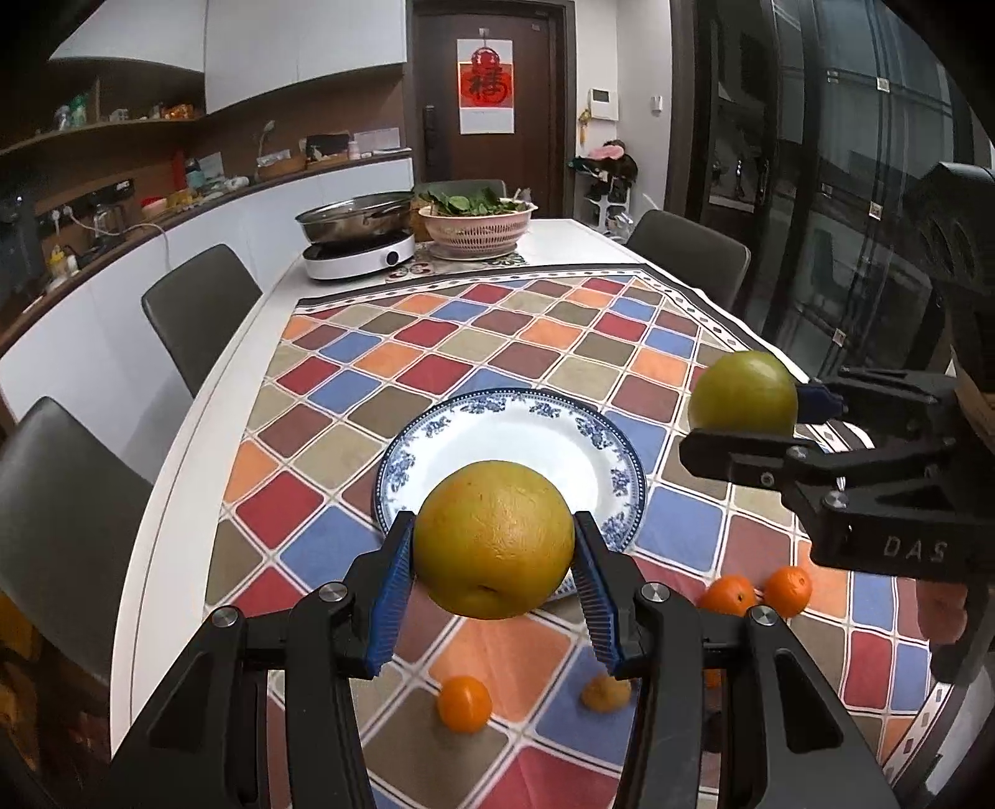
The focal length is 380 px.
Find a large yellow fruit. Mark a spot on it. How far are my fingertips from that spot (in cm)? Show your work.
Where the fingertips would meet: at (492, 522), depth ~ 13.1 cm
Large yellow fruit: at (495, 529), depth ~ 9.2 cm
Forward = object depth - fingertip depth = 9.2 - 13.1 = -3.9 cm
Right of the fingertips ~ 0.1 cm
Down from the fingertips ~ -0.9 cm
Distance = sqrt(forward**2 + right**2 + down**2) = sqrt((-3.9)**2 + 0.1**2 + (-0.9)**2) = 4.0 cm
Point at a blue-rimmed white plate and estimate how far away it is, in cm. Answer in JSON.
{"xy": [544, 430], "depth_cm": 35.5}
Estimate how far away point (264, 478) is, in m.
0.319
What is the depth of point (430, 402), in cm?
39.7
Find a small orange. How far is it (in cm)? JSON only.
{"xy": [464, 706], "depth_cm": 16.3}
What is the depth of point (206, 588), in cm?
22.7
